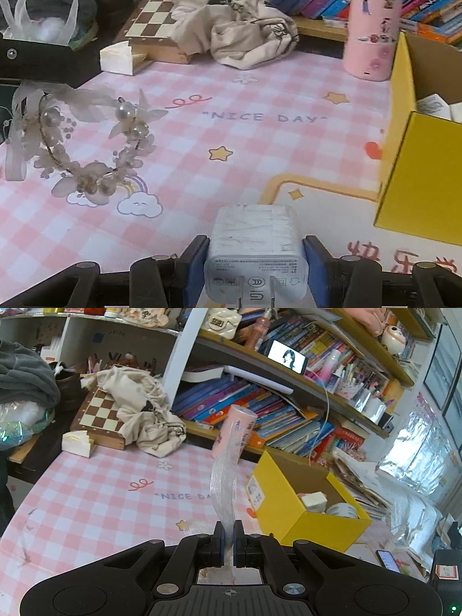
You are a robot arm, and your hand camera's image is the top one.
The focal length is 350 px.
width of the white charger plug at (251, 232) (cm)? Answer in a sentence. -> The real width of the white charger plug at (251, 232) is roughly 3.4 centimeters.
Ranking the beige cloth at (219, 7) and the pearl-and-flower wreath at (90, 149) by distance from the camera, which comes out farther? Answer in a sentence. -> Out of the beige cloth at (219, 7) and the pearl-and-flower wreath at (90, 149), the one further from the camera is the beige cloth.
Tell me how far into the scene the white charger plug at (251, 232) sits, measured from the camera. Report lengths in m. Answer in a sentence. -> The white charger plug at (251, 232) lies at roughly 0.130 meters from the camera.
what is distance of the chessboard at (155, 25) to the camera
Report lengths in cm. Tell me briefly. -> The depth of the chessboard at (155, 25) is 55.6 centimeters.
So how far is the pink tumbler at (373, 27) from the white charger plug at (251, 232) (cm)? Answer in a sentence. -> The segment joining the pink tumbler at (373, 27) and the white charger plug at (251, 232) has a length of 45.2 centimeters.
